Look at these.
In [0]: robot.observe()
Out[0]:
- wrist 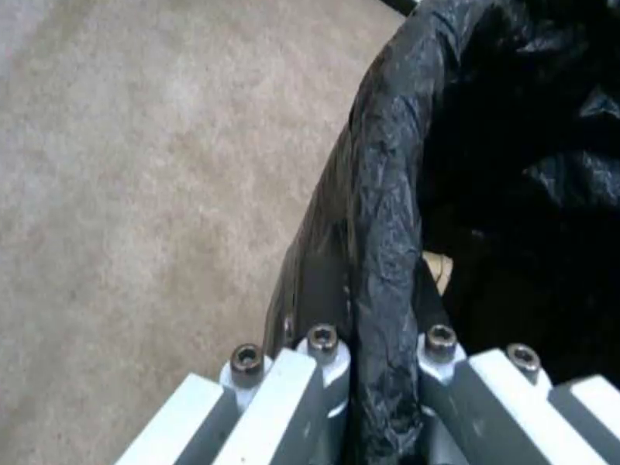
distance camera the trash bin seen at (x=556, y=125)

approximately 186 mm

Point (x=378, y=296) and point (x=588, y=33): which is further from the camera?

point (x=588, y=33)

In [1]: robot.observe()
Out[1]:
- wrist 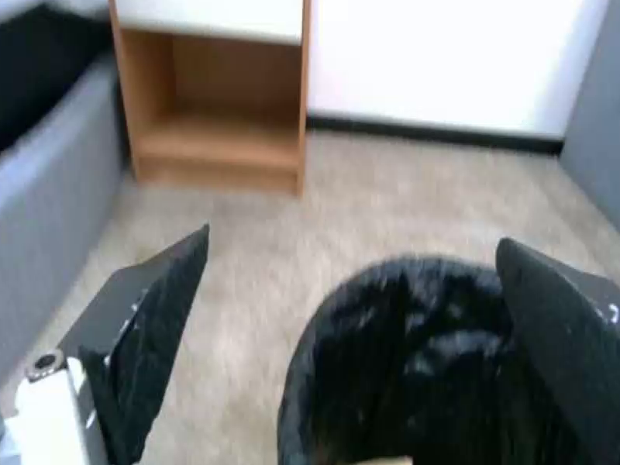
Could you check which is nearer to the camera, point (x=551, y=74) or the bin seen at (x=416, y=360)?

the bin seen at (x=416, y=360)

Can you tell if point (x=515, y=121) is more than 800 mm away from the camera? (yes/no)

yes

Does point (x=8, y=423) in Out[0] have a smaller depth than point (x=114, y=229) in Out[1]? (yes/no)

yes

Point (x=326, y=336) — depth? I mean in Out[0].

approximately 91 mm

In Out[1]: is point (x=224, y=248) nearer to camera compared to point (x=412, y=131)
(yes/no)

yes

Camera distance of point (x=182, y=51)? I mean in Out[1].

approximately 1093 mm

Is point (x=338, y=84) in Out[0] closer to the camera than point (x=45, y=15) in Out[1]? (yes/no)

no

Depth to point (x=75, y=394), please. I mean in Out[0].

approximately 392 mm

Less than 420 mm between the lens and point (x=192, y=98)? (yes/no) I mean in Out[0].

no

